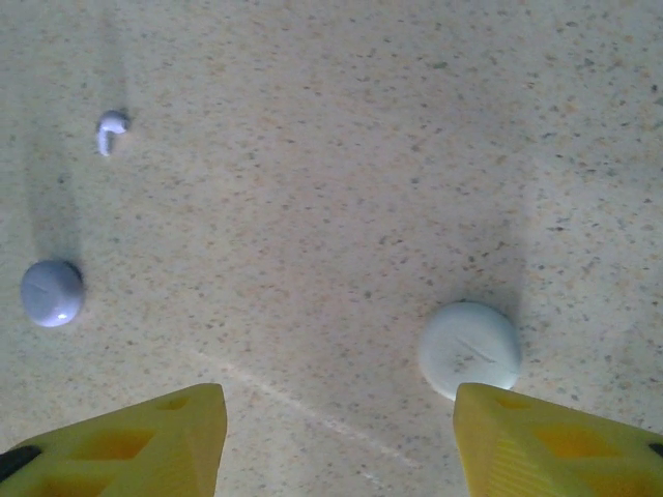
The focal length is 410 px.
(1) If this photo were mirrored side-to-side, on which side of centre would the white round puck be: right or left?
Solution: left
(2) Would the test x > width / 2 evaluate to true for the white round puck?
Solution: yes
